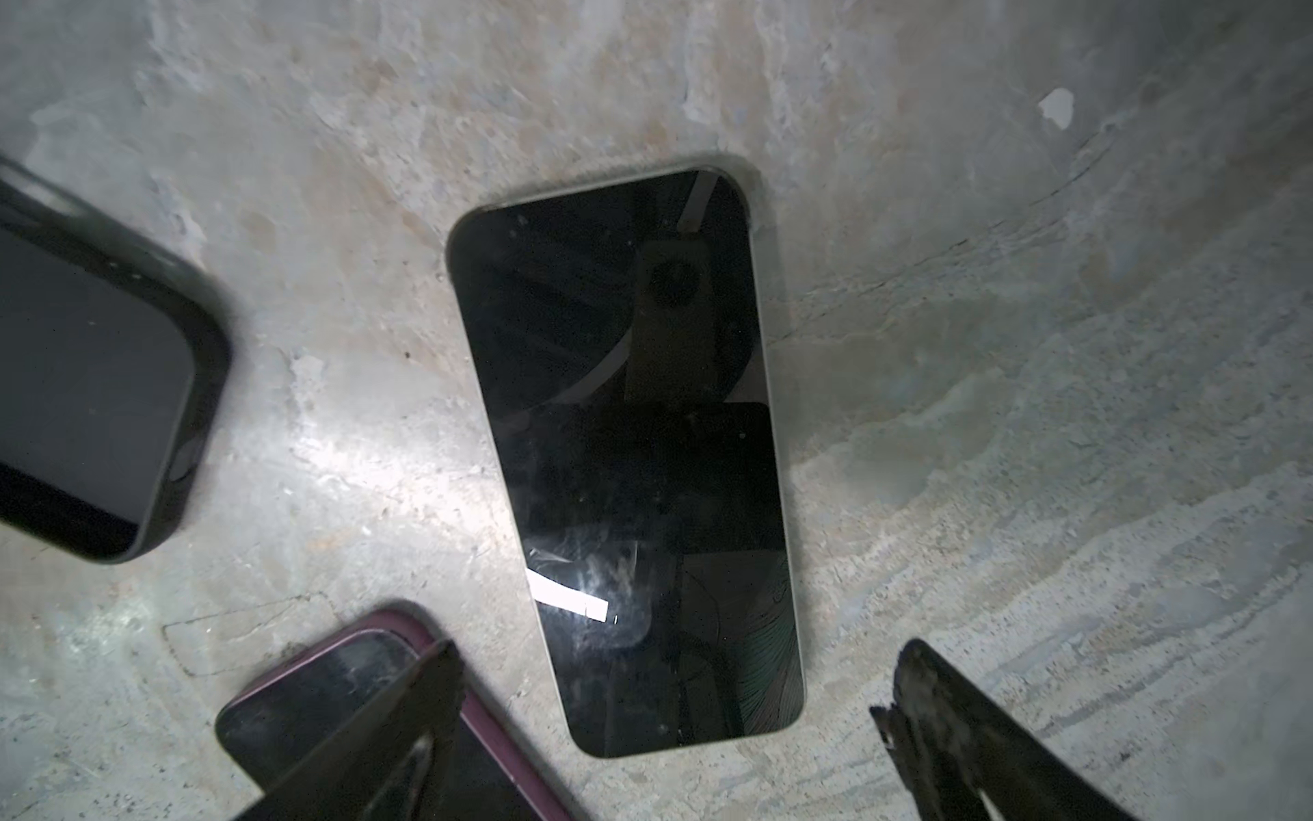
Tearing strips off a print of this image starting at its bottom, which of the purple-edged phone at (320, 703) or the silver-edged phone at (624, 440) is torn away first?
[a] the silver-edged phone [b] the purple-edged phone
b
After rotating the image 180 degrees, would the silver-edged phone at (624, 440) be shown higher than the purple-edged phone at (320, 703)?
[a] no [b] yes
a
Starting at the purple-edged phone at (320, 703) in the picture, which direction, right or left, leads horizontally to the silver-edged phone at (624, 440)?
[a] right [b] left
a
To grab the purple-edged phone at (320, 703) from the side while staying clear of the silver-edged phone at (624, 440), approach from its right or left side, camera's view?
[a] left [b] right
a
